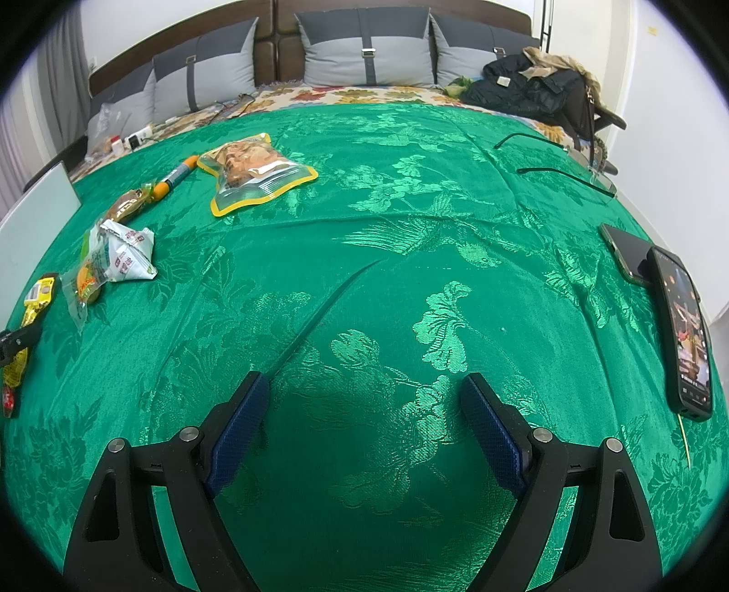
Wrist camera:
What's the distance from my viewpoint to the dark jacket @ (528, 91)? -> ~70.0 cm
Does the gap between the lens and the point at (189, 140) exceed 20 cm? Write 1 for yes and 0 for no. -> 1
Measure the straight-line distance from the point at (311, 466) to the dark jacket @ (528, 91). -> ~125.1 cm
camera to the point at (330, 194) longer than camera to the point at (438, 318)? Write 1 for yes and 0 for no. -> 1
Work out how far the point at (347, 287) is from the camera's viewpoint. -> ~15.1 cm
